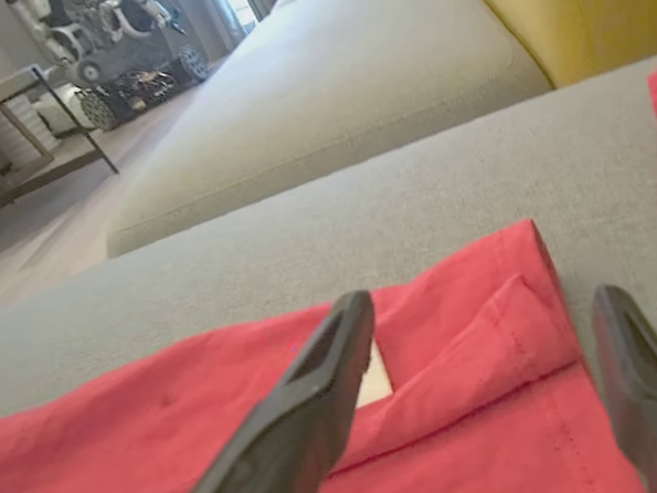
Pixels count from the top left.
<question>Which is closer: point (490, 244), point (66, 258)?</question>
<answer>point (490, 244)</answer>
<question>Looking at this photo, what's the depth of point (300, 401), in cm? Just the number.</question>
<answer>8.5</answer>
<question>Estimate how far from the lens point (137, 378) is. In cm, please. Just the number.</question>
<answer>25.0</answer>
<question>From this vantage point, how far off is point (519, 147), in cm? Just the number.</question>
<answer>30.5</answer>
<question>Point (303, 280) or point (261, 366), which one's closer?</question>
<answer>point (261, 366)</answer>
